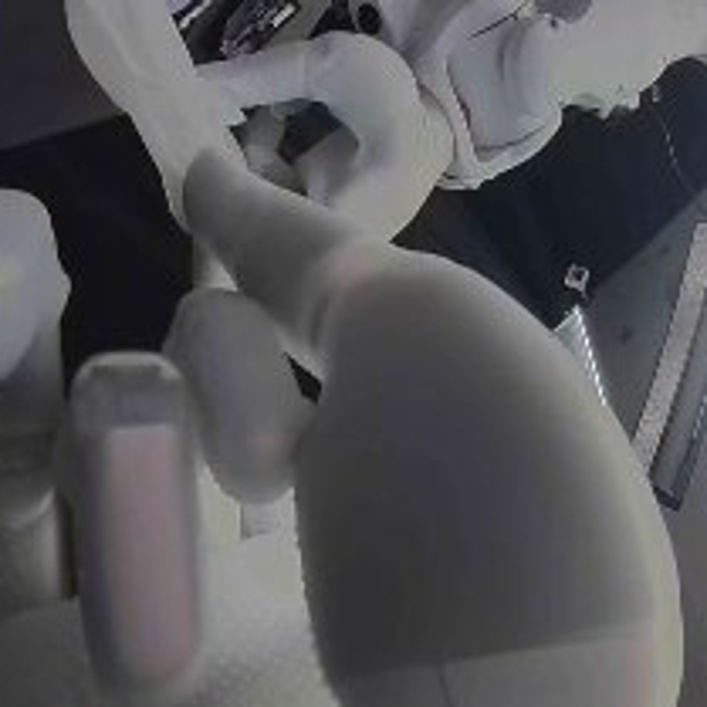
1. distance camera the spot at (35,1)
about 22.0 cm
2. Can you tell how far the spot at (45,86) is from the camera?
about 28.3 cm
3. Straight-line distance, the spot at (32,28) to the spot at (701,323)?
about 85.3 cm
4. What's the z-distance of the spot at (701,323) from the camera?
about 58.8 cm
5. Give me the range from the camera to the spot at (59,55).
about 27.5 cm
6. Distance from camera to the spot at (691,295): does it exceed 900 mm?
no
